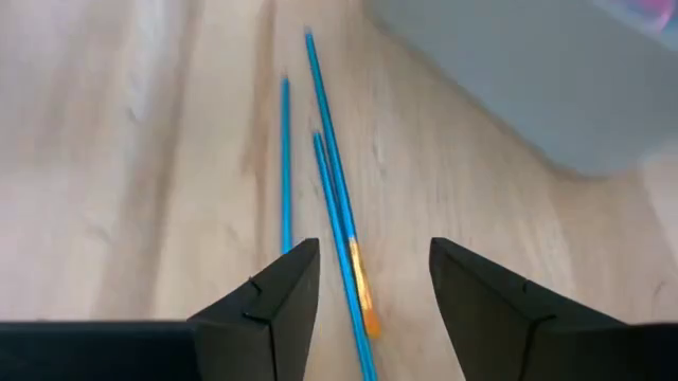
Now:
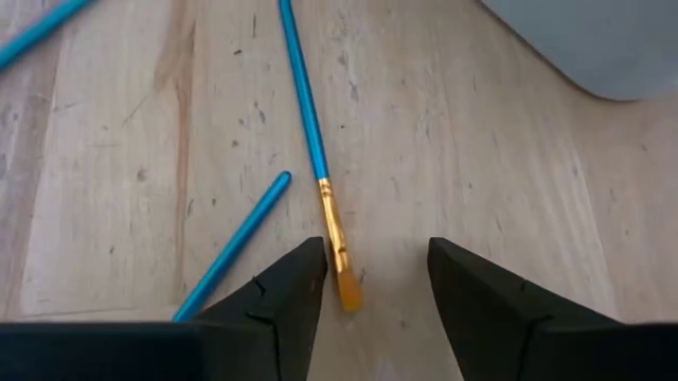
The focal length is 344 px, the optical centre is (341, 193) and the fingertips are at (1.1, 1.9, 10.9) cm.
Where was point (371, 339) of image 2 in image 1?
[395, 360]
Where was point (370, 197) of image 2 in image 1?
[391, 253]
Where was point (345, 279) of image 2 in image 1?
[369, 314]
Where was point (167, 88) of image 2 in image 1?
[249, 173]
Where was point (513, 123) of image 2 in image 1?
[504, 194]
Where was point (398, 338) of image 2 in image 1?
[416, 360]
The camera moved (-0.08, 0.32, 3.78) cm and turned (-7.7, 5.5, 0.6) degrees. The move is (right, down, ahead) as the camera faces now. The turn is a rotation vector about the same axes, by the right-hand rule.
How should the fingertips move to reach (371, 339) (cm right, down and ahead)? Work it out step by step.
Same point in image 1: (395, 360)
Lens distortion: small
Corrected for the turn = (395, 360) rotated by (7.7, -5.5, -0.6) degrees = (361, 304)
Shift in y = 304 - 339 = -35 px
Pixels from centre = 304 - 193 = 111 px
Depth = (focal length × move down - pixels from centre × move ahead) / shift = (344 × 0.32 - 111 × 3.78) / (-35) = (110.08 - 419.58) / (-35) = -309.5 / (-35) = 8.8 cm
Right of the camera = (x - centre x) × depth / focal length = (371 - 341) × 8.8 / 344 = 0.8 cm
Down from the camera = (y - centre y) × depth / focal length = (339 - 193) × 8.8 / 344 = 3.7 cm
From the fingertips = (right, down, depth) - fingertips = (0.8, 3.7, 8.8) - (1.1, 1.9, 10.9) = (-0.3, 1.8, -2.1) cm
If I closed now, would that point be between the fingertips? maybe
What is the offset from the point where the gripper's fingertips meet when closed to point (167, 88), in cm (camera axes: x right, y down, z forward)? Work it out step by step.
Same point in image 1: (249, 173)
Lens distortion: small
Corrected for the turn = (249, 173) rotated by (7.7, -5.5, -0.6) degrees = (210, 126)
Shift in x = 210 - 167 = 43 px
Pixels from centre = 210 - 341 = -131 px
Depth = (focal length × move right - pixels from centre × move ahead) / shift = (344 × (-0.08) - (-131) × 3.78) / 43 = (-27.52 - (-495.18)) / 43 = 467.66 / 43 = 10.9 cm
Right of the camera = (x - centre x) × depth / focal length = (167 - 341) × 10.9 / 344 = -5.5 cm
Down from the camera = (y - centre y) × depth / focal length = (88 - 193) × 10.9 / 344 = -3.3 cm
From the fingertips = (right, down, depth) - fingertips = (-5.5, -3.3, 10.9) - (1.1, 1.9, 10.9) = (-6.6, -5.2, 0.0) cm
If I closed now, would that point be between the fingertips? no
